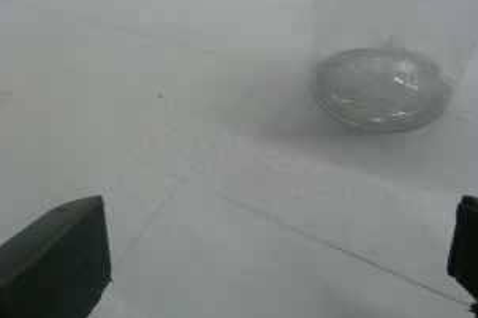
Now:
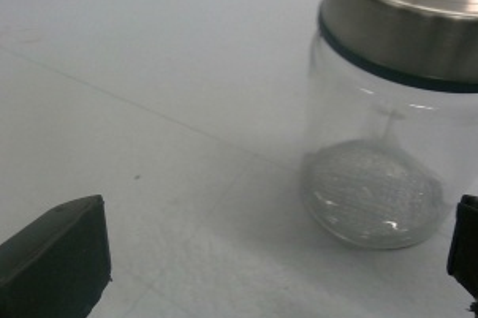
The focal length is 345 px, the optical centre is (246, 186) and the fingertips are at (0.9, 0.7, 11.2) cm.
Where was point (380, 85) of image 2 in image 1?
out of view
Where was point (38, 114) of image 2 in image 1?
[59, 54]
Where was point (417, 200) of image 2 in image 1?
[421, 88]
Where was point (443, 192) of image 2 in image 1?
[444, 76]
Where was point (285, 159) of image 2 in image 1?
[296, 68]
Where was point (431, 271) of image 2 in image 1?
[437, 145]
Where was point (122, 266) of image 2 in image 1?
[156, 166]
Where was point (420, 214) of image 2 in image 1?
[425, 99]
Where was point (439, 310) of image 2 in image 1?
[445, 173]
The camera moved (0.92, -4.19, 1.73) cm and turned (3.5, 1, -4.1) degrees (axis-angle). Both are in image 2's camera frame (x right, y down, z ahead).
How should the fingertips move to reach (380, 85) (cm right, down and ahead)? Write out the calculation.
In image 1: out of view, so can't triangulate
Depth ~ 14.8 cm
Right of the camera = (x - centre x) * depth / focal length = (380 - 246) * 14.8 / 345 = 5.7 cm
Down from the camera = (y - centre y) * depth / focal length = (85 - 186) * 14.8 / 345 = -4.3 cm
Offset = (right, down, depth) - fingertips = (5.7, -4.3, 14.8) - (0.9, 0.7, 11.2) = (4.8, -5.0, 3.6) cm
Between the fingers? no
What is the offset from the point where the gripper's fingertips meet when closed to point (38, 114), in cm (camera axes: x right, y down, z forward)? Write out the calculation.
In image 1: (59, 54)
Lens distortion: small
With the camera's turn undone = (59, 54) rotated by (-3.5, -1, 4.1) degrees = (65, 64)
Parallax in y = 64 - 114 = -50 px
Pixels from centre = 64 - 186 = -122 px
Depth = (focal length * move down - pixels from centre * move ahead) / parallax = (345 * (-4.19) - (-122) * 1.73) / (-50) = (-1445.55 - (-211.06)) / (-50) = -1234.49 / (-50) = 24.7 cm
Right of the camera = (x - centre x) * depth / focal length = (38 - 246) * 24.7 / 345 = -14.9 cm
Down from the camera = (y - centre y) * depth / focal length = (114 - 186) * 24.7 / 345 = -5.2 cm
Offset = (right, down, depth) - fingertips = (-14.9, -5.2, 24.7) - (0.9, 0.7, 11.2) = (-15.8, -5.9, 13.5) cm
Between the fingers? no
